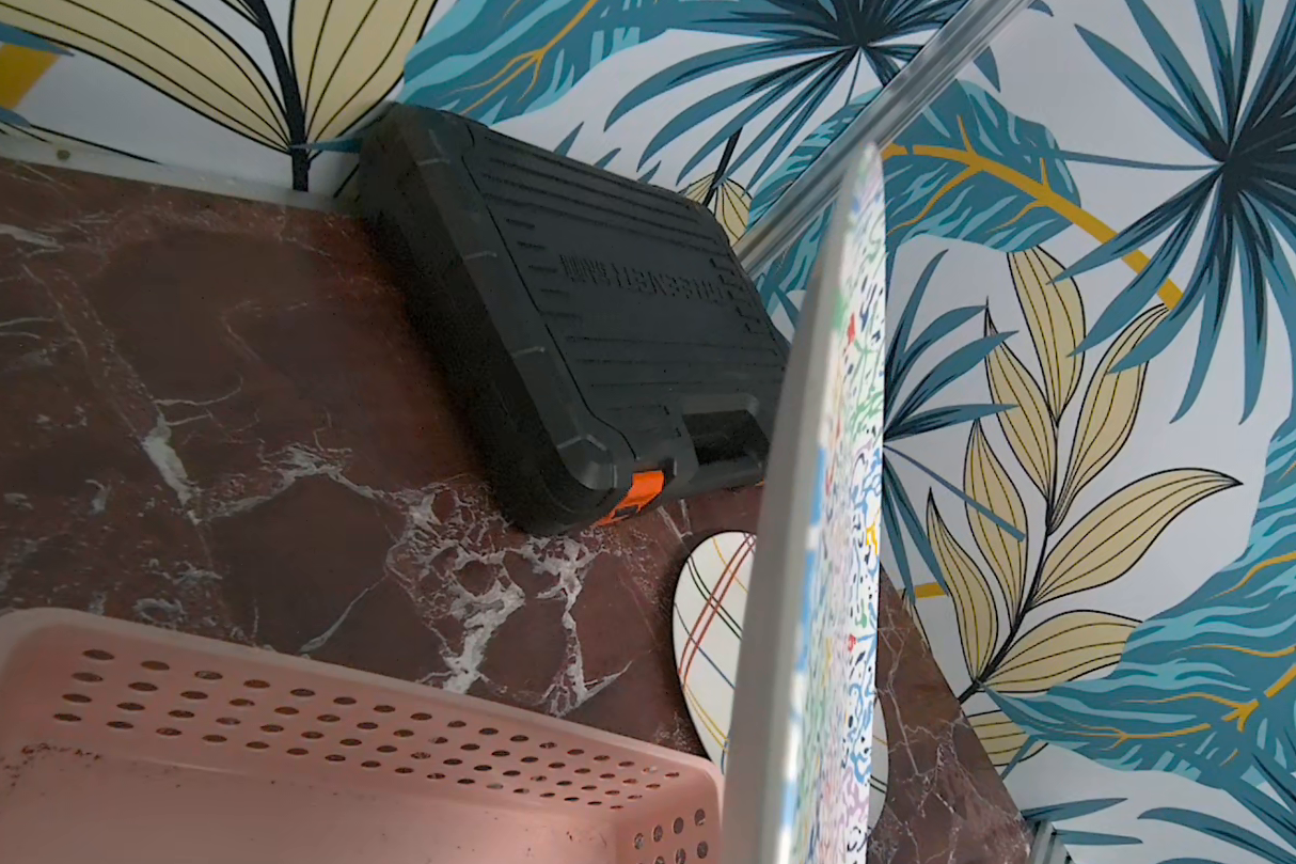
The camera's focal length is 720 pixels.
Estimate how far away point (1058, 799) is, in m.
0.828
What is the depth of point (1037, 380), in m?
0.760
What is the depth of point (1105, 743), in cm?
78.7
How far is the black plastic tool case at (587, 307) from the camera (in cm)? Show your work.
Physical span: about 27.5 cm
Edges: (508, 137), (676, 496)
Span in the image = sqrt((676 - 508)^2 + (496 - 137)^2) = 396 px
Depth = focal length * physical span / span in the image = 720 * 27.5 / 396 = 50.0 cm
